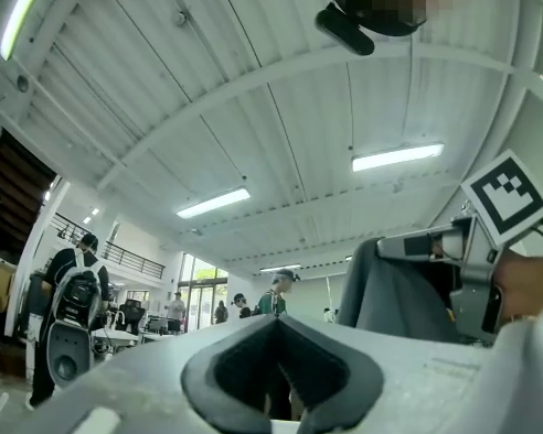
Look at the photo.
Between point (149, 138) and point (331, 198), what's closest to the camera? Point (149, 138).
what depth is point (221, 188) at 7.6ft.
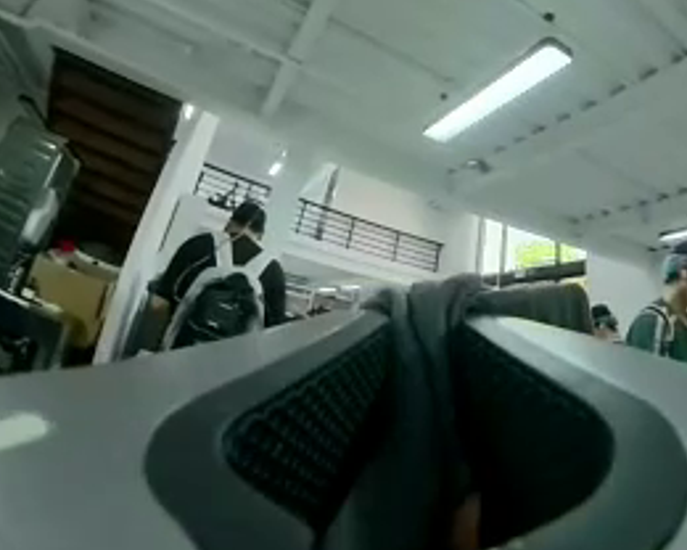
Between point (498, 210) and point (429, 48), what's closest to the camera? Point (429, 48).
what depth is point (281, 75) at 8.0ft.
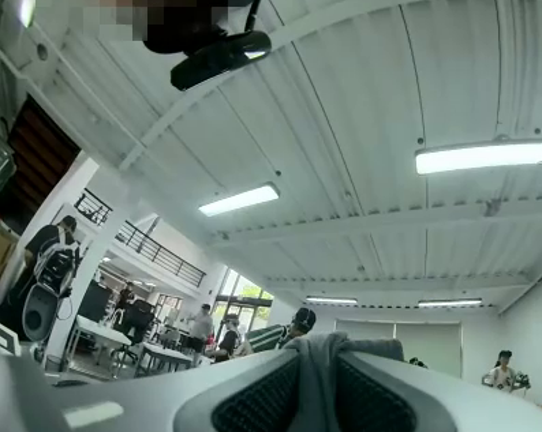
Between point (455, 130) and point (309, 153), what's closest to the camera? Point (455, 130).
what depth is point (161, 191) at 10.4ft.
